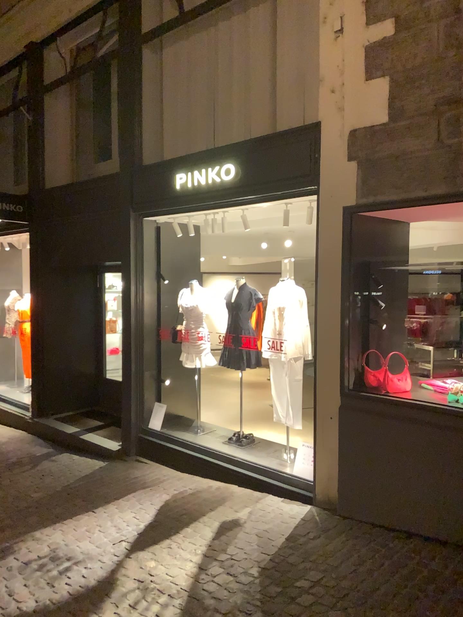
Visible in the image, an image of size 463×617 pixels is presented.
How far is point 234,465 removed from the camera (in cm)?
494

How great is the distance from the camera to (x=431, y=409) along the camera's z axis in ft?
11.5

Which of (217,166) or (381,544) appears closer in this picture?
(381,544)

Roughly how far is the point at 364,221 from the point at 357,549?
2.43 metres

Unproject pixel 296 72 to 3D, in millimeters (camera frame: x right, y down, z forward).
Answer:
(543, -1887, 4230)

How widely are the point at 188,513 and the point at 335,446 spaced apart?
4.29 ft

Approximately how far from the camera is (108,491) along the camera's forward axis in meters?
4.78

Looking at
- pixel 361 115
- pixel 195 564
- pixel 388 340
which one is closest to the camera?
pixel 195 564

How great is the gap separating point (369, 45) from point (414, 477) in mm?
3084

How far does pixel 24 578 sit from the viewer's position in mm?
3336

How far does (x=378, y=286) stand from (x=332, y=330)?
63 centimetres

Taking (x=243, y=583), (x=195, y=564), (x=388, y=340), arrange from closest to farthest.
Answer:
(x=243, y=583), (x=195, y=564), (x=388, y=340)

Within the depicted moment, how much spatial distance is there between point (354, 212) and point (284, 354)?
1353 millimetres

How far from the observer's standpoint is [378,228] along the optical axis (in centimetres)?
434

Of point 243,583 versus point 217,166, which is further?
point 217,166

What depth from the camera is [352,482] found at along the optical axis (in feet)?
12.8

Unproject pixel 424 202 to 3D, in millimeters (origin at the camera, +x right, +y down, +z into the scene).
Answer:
(1345, -689, 3568)

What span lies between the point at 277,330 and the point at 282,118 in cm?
186

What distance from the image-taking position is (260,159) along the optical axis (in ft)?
14.8

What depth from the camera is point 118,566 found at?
339 cm

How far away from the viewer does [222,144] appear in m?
4.83

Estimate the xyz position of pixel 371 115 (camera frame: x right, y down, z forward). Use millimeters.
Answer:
(1023, -1352, 3736)

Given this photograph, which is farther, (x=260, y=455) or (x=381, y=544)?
(x=260, y=455)
